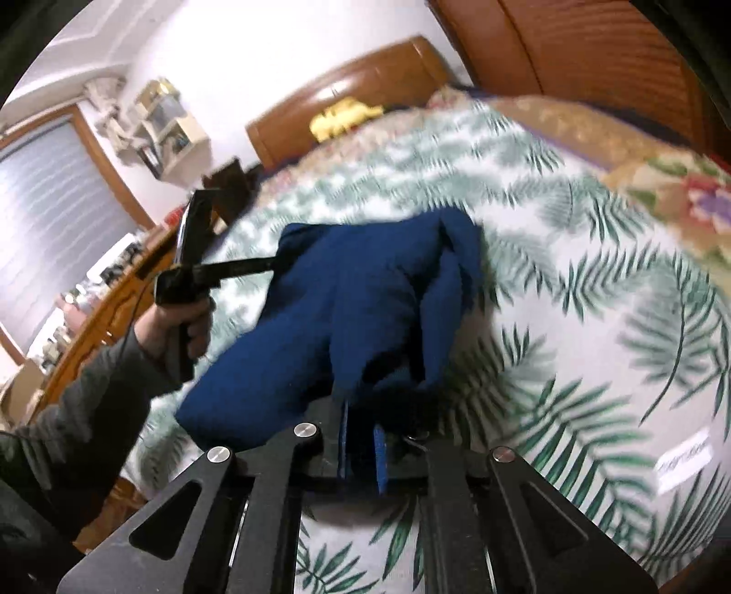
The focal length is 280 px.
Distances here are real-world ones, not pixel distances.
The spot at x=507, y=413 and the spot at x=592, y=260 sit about 154 mm from each other.
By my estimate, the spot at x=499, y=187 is 347 mm from the camera.
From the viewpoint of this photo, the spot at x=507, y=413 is 138 mm away.
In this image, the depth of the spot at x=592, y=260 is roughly 174 mm.
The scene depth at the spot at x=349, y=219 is 535 mm.
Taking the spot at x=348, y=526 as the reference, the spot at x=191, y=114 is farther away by 1487 mm.
